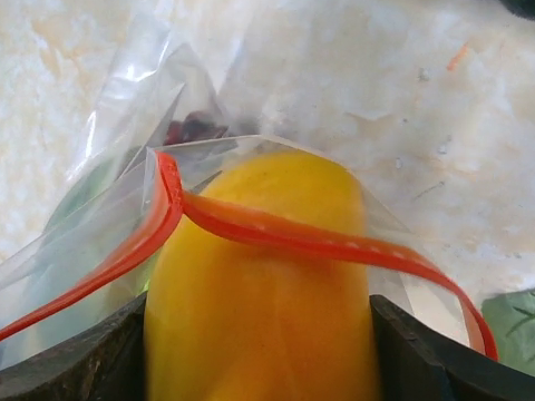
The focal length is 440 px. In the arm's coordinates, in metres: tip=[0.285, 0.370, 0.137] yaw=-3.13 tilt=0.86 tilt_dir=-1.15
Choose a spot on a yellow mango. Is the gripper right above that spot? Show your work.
Yellow mango: pixel (263, 400)
Spot straight below the gripper: (268, 304)
Offset right in the picture ≈ 0.021 m
Offset up in the picture ≈ -0.009 m
Picture right, in the arm's axes = (cos(yaw), sin(yaw)) = (cos(-3.13), sin(-3.13)) = (-1.000, -0.012)
Picture up, in the arm's axes = (-sin(yaw), cos(yaw)) = (0.012, -1.000)
Move = offset right * picture right + offset up * picture up = 0.021 * (-1.000, -0.012) + (-0.009) * (0.012, -1.000) = (-0.021, 0.009) m
Target = tip + move = (0.285, 0.370) + (-0.021, 0.009) = (0.264, 0.379) m
Distance to move = sqrt((-0.021)^2 + 0.009^2) = 0.023 m
Lined up (within 0.02 m)? 0.023 >= 0.02, so no
